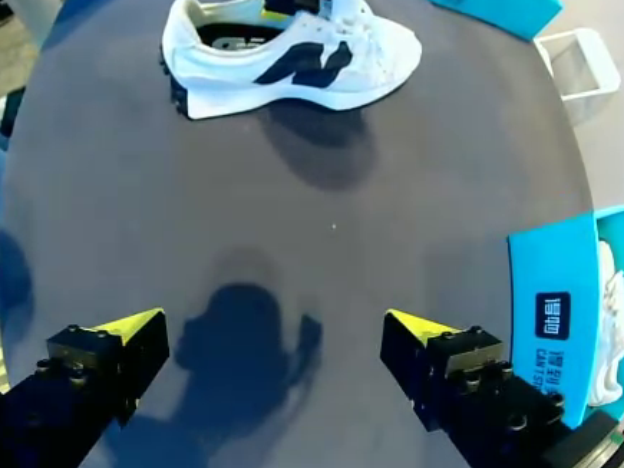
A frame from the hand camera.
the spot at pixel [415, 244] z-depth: 311 mm
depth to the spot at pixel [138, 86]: 271 mm
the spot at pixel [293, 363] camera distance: 271 mm
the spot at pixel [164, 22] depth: 287 mm
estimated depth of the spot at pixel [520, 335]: 315 mm
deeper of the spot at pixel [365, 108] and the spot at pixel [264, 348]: The spot at pixel [365, 108]
